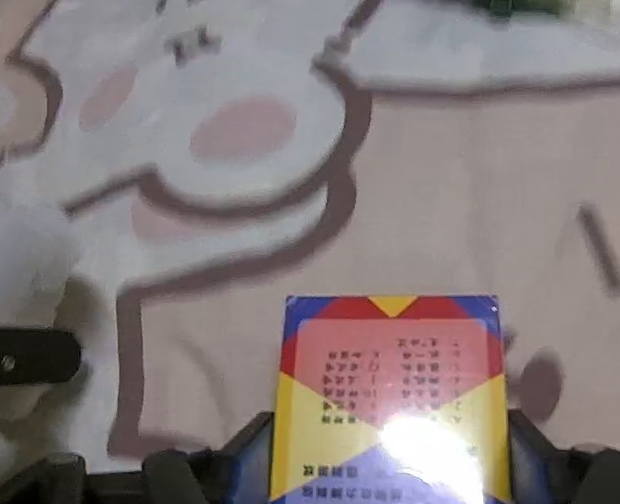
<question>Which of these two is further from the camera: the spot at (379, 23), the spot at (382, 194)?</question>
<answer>That would be the spot at (379, 23).</answer>
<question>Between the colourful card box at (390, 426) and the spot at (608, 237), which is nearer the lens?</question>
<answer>The colourful card box at (390, 426) is nearer the lens.</answer>
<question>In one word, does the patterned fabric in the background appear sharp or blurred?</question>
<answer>Blurred</answer>
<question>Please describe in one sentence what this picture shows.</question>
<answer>A glossy red, yellow and blue box-like item printed with dark characters is positioned between black gripper fingers above a fabric bearing a pale cartoon animal design, with a white object and a black object at the left edge.</answer>
